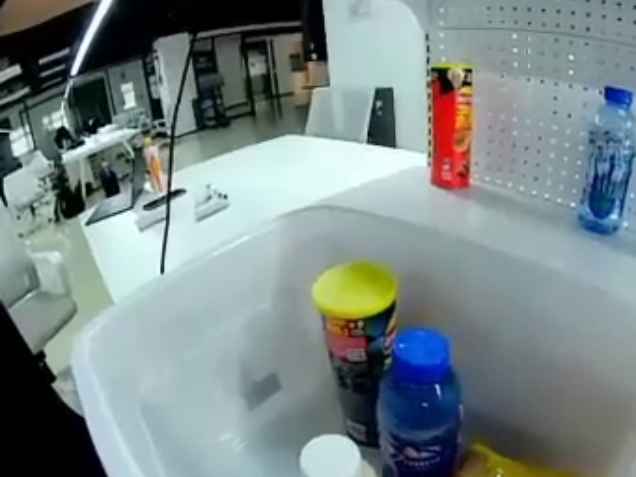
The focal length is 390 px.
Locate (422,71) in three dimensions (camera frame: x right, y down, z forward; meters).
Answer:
(0.751, -1.313, 2.765)

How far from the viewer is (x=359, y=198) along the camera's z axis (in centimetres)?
61.7

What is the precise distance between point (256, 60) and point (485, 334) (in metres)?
7.320

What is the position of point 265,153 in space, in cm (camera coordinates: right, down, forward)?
(-23.9, -39.1, 175.9)

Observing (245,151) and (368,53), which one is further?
(368,53)

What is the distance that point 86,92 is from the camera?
5803 mm

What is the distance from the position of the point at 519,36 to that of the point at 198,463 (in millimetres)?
750

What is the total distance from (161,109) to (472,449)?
7.408 metres

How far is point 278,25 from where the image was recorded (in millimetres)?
6473

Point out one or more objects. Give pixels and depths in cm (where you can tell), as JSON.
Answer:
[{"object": "white plastic basket", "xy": [152, 425]}, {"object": "yellow-lidded can", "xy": [355, 340], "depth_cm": 30.9}, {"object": "blue-capped bottle", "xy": [420, 414], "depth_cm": 24.8}]

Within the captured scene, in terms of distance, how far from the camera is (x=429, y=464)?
0.263m

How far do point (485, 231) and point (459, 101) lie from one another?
0.738 feet

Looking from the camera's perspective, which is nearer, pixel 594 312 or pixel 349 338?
pixel 594 312

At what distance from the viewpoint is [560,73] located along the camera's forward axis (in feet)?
1.611

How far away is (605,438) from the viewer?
0.219m

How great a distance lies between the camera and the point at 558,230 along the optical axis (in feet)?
1.519

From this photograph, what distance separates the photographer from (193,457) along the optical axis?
0.354m
